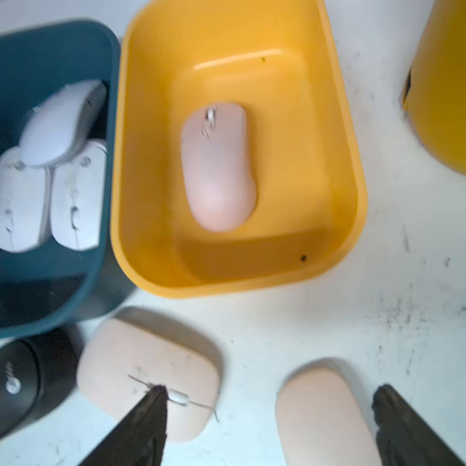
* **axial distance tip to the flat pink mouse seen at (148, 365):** 7.4 centimetres
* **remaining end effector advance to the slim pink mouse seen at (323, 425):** 4.9 centimetres
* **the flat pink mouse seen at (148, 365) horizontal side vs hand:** left
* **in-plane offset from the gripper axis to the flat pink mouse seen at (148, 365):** left by 8.8 centimetres, then down by 7.1 centimetres
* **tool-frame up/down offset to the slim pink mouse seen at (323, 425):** down by 9.2 centimetres
